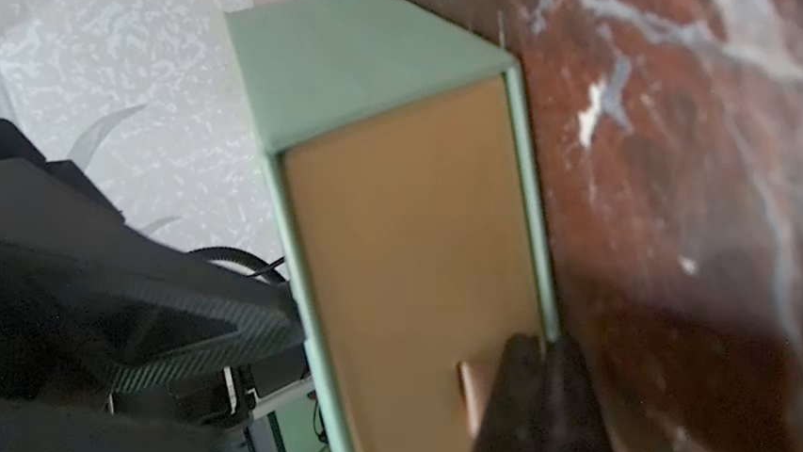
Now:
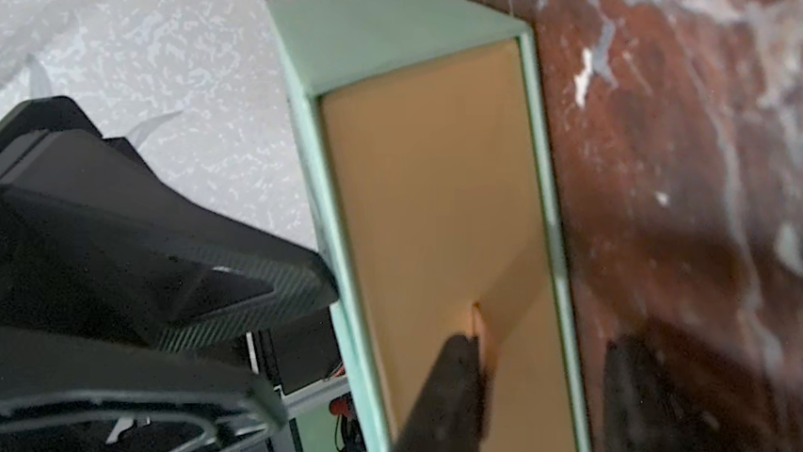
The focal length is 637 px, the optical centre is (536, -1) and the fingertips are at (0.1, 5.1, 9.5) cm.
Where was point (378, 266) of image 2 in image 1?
[350, 329]
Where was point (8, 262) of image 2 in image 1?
out of view
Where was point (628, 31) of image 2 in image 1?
[648, 72]
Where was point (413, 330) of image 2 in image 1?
[390, 393]
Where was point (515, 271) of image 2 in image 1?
[502, 323]
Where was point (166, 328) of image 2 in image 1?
[121, 367]
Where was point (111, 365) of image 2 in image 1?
[55, 433]
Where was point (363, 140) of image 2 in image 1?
[331, 198]
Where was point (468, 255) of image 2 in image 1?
[457, 313]
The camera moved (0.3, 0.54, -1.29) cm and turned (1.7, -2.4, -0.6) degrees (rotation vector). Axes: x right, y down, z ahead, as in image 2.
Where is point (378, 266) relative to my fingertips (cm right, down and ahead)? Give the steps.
Match in image 1: (350, 329)
Lens distortion: small
With the camera's turn undone = (350, 329) rotated by (-1.7, 2.4, 0.6) degrees = (372, 348)
Parallax in y = 348 - 266 = 82 px
Pixels from centre = 348 - (-1) = 349 px
Depth = (focal length · move down - pixels from centre · move ahead) / parallax = (637 · 0.54 - 349 · (-1.29)) / 82 = (343.98 - (-450.21)) / 82 = 794.19 / 82 = 9.7 cm
Right of the camera ≈ -2.4 cm
Down from the camera ≈ 3.8 cm
From the fingertips = (right, down, depth) - fingertips = (-2.4, 3.8, 9.7) - (0.1, 5.1, 9.5) = (-2.5, -1.3, 0.2) cm
Would the fingertips close on that exact spot? maybe
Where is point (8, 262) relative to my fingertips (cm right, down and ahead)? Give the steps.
Match in image 1: out of view, so can't triangulate
Depth by eye ≈ 15.0 cm
Right of the camera ≈ -12.5 cm
Down from the camera ≈ 5.8 cm
From the fingertips = (right, down, depth) - fingertips = (-12.5, 5.8, 15.0) - (0.1, 5.1, 9.5) = (-12.6, 0.7, 5.5) cm
Would the fingertips close on that exact spot? no
